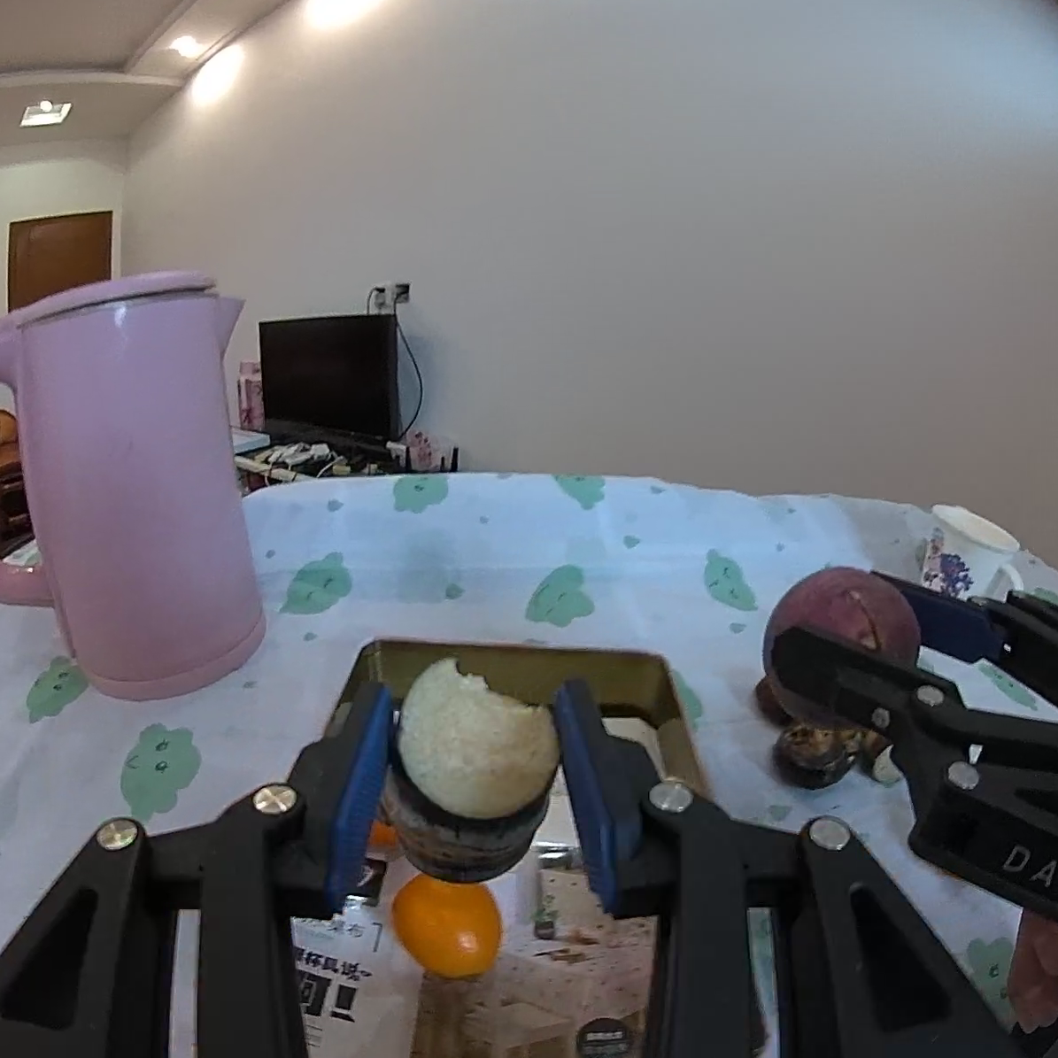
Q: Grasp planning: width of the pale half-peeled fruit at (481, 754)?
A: 1.4 inches.
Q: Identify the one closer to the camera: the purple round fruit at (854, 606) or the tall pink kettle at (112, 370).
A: The purple round fruit.
